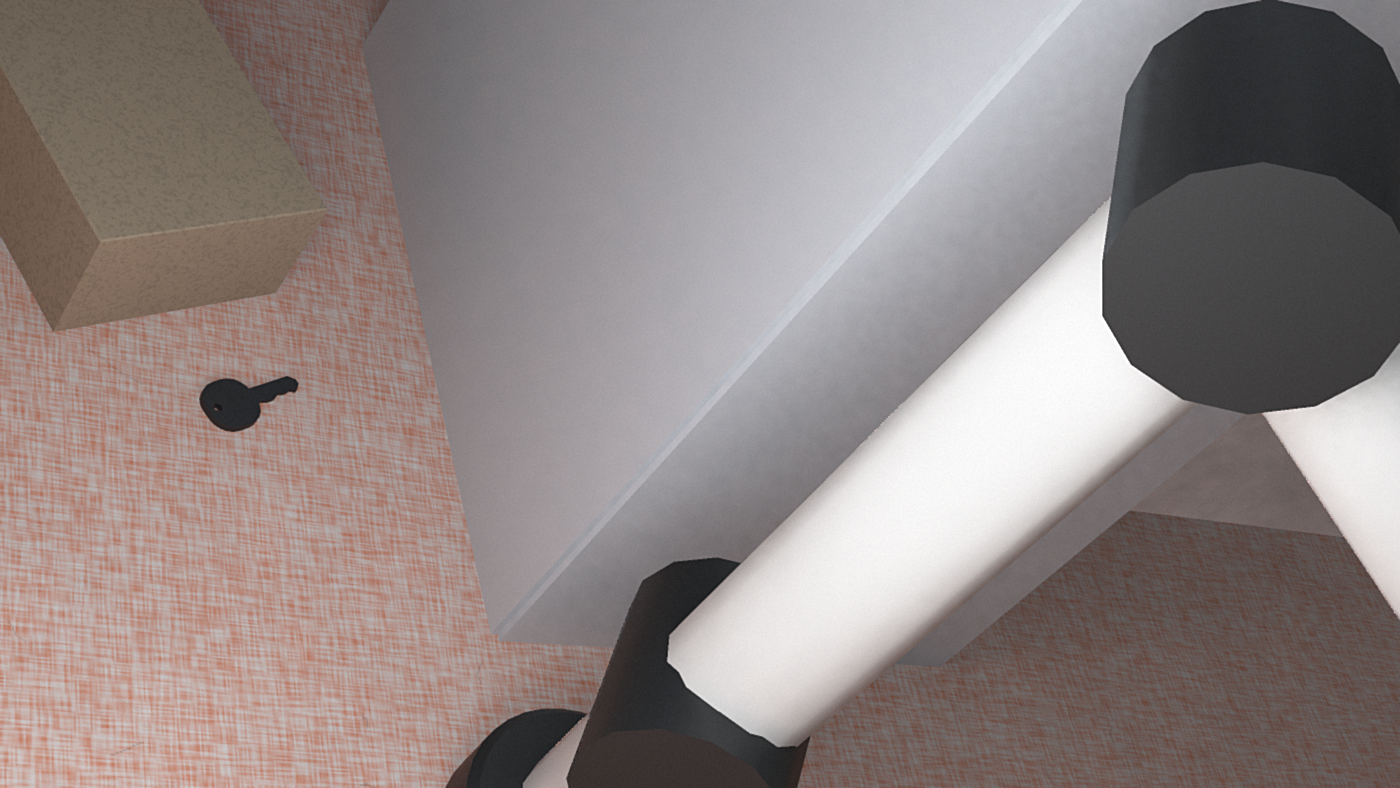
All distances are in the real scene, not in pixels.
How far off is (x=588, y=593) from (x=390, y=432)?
13.2 centimetres

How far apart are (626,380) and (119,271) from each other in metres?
0.226

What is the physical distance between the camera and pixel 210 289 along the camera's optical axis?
0.919 m

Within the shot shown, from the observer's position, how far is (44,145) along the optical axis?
0.850 meters

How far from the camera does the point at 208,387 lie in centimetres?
89.7

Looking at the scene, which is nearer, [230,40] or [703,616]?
[703,616]

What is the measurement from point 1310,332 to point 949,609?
0.178 m

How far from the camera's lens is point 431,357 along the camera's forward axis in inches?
38.86

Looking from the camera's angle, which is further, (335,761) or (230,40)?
(230,40)

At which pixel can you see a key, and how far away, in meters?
(240, 401), 0.902 meters

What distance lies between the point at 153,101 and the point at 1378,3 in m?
0.523

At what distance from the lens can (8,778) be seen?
741 mm

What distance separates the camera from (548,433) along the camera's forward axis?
88.4 centimetres

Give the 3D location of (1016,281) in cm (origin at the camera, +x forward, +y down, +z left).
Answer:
(76.8, -4.3, -12.2)

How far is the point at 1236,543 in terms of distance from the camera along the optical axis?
127.3 cm

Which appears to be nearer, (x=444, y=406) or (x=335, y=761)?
(x=335, y=761)

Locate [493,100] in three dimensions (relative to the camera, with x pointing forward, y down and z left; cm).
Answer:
(96.6, -14.2, 10.0)

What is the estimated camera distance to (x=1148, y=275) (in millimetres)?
544
